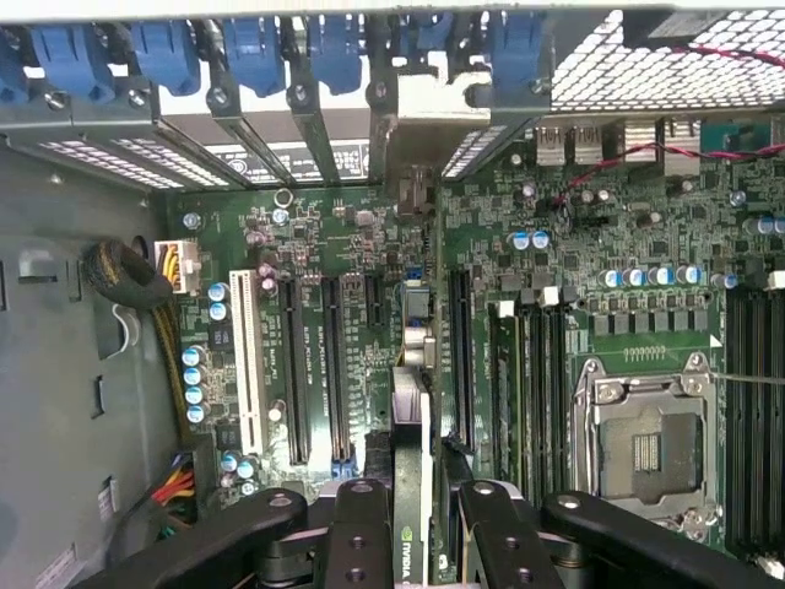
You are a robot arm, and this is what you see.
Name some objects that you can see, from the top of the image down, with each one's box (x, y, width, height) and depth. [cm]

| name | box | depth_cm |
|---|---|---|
| blue plastic clip | [488, 11, 54, 80] | 11.0 |
| blue plastic clip | [417, 12, 37, 40] | 11.2 |
| blue plastic clip | [308, 15, 54, 81] | 10.8 |
| blue plastic clip | [223, 17, 63, 80] | 10.8 |
| blue plastic clip | [131, 21, 70, 75] | 10.8 |
| blue plastic clip | [32, 23, 83, 81] | 10.6 |
| green motherboard | [167, 141, 618, 408] | 24.1 |
| blue capacitor | [531, 231, 19, 18] | 23.0 |
| blue capacitor | [509, 231, 21, 21] | 22.9 |
| white pci slot | [229, 270, 38, 184] | 22.2 |
| black pcie slot | [448, 270, 28, 182] | 23.1 |
| black pcie slot | [364, 275, 20, 53] | 22.6 |
| black pcie slot | [321, 279, 30, 182] | 23.6 |
| black memory slot | [278, 280, 32, 185] | 23.3 |
| blue capacitor | [207, 282, 22, 20] | 22.6 |
| black pcie slot | [725, 290, 60, 268] | 25.2 |
| blue capacitor | [209, 302, 19, 19] | 22.6 |
| blue capacitor | [182, 346, 24, 21] | 22.5 |
| blue capacitor | [183, 367, 22, 20] | 22.5 |

